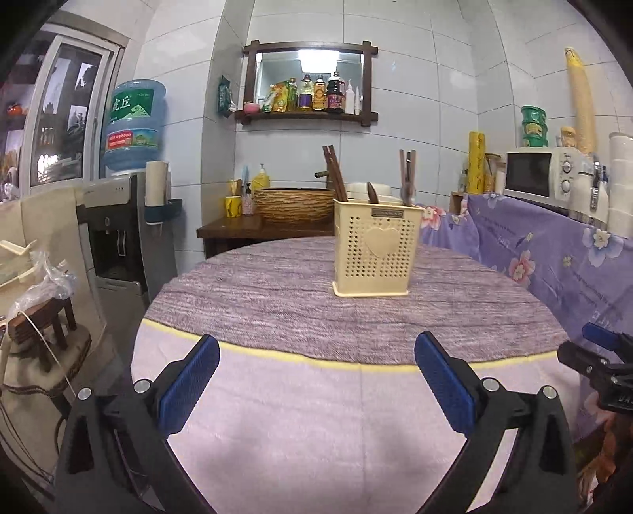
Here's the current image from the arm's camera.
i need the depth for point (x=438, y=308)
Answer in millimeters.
362 mm
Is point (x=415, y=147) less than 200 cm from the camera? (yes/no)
yes
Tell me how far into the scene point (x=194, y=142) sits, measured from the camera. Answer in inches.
33.1 in
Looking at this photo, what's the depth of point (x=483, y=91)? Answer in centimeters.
94.5 cm
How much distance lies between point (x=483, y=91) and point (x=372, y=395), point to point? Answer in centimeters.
173.1 cm
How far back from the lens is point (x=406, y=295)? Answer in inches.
15.9 in
